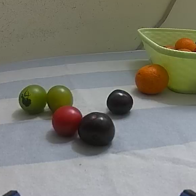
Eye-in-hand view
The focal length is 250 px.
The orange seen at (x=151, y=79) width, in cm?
3.9

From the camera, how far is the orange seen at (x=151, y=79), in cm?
26.4

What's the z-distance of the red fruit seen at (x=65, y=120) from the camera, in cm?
20.1

